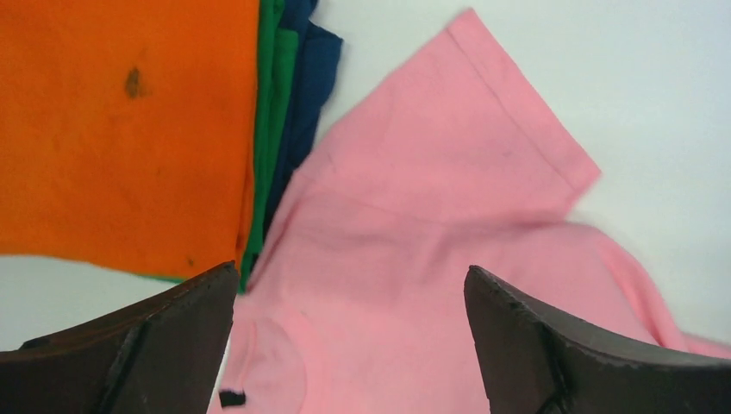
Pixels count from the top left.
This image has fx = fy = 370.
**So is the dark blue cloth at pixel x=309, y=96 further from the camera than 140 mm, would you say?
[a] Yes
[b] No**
a

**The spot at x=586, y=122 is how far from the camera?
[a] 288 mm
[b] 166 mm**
a

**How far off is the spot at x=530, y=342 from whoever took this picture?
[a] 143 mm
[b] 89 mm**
b

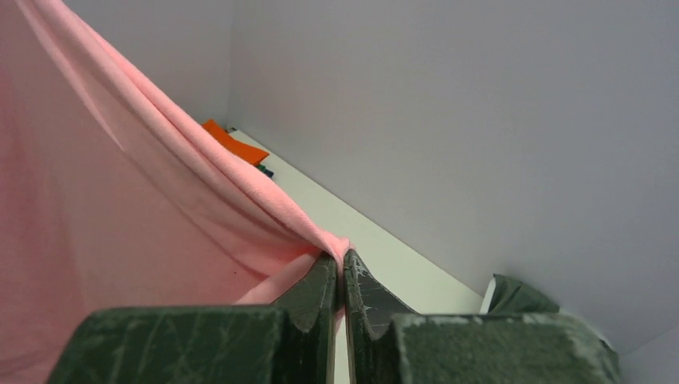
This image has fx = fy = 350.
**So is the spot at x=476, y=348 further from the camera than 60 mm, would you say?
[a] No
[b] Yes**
a

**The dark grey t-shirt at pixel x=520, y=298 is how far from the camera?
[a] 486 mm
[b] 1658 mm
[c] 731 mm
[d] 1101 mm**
c

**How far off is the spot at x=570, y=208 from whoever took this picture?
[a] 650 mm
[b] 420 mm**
a

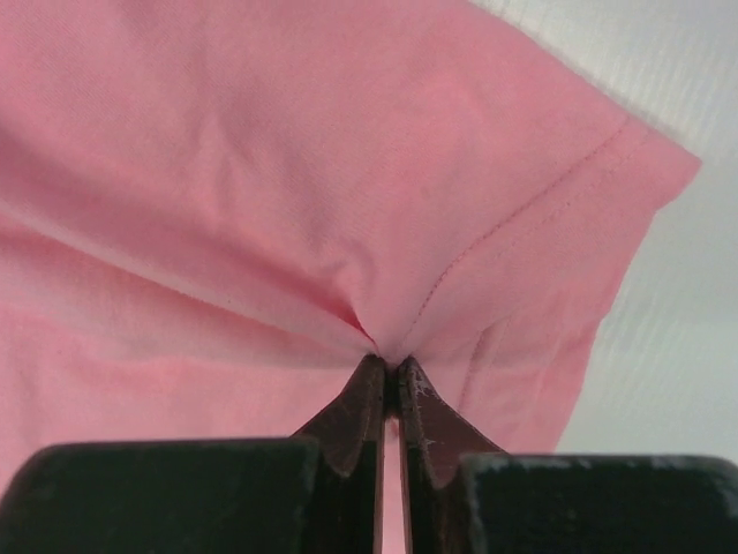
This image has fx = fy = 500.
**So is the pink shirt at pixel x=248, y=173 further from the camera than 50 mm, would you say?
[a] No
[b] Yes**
b

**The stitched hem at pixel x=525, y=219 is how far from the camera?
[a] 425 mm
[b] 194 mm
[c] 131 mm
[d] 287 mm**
c

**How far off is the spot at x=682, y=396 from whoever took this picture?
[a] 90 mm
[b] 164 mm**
b

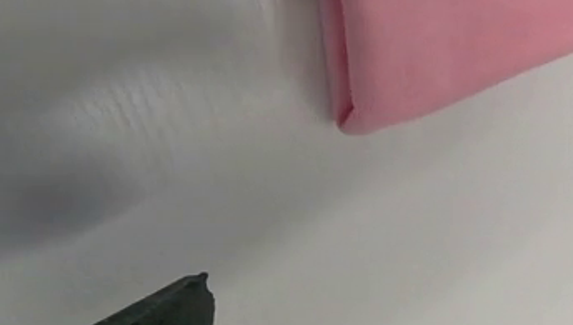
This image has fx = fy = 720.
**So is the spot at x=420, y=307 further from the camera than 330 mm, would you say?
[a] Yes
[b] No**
b

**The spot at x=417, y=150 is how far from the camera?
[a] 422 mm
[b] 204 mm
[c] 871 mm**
b

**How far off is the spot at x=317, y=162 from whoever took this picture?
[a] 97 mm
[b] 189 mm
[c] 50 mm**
b

